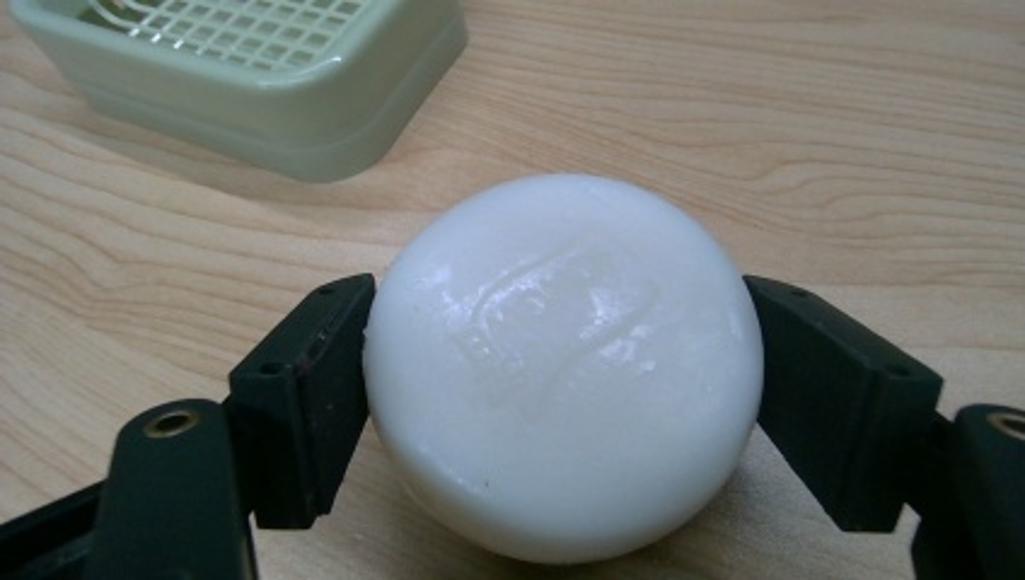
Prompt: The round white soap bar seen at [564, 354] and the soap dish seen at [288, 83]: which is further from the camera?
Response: The soap dish.

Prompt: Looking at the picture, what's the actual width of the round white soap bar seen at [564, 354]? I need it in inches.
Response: 2.2 inches.

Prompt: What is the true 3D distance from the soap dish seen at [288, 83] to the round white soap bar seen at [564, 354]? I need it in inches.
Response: 4.1 inches.

